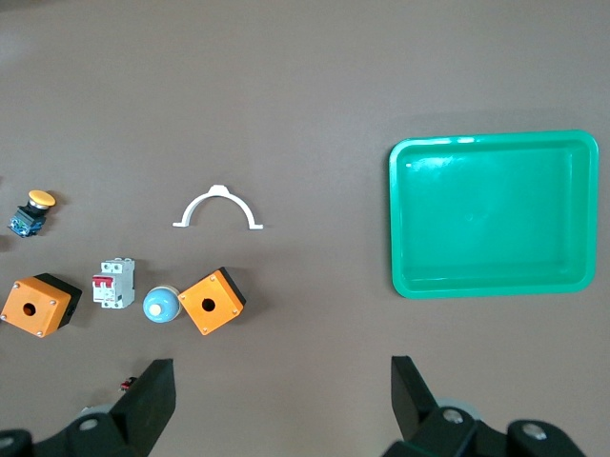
Going by depth from the camera, is the spot at pixel x=112, y=413 the nearer one relative to the spot at pixel x=303, y=38? Reply YES or NO.
Answer: YES
Could you tell me how far apart the spot at pixel x=445, y=154 and the spot at pixel x=156, y=176 really are?
Answer: 0.490 m
Is the spot at pixel x=156, y=176 in excess of 0.41 m from the lens? Reply YES or NO.
Answer: YES
